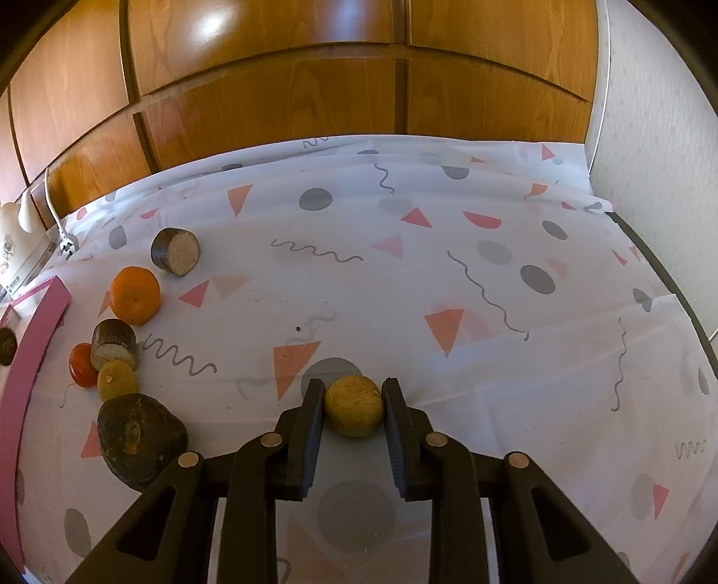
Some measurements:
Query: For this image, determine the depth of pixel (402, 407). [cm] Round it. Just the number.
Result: 9
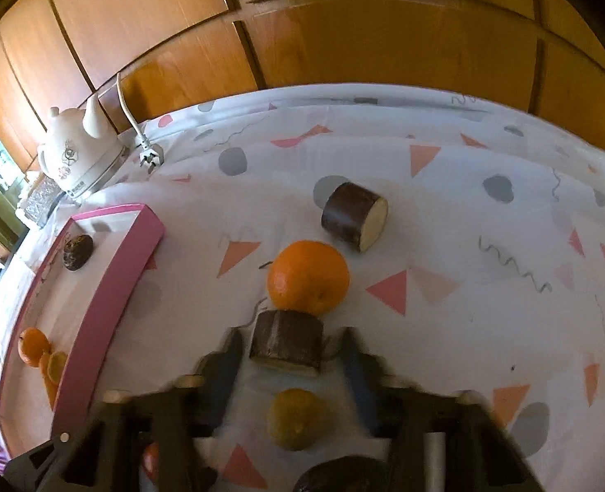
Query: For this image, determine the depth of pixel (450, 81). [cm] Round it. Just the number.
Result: 23
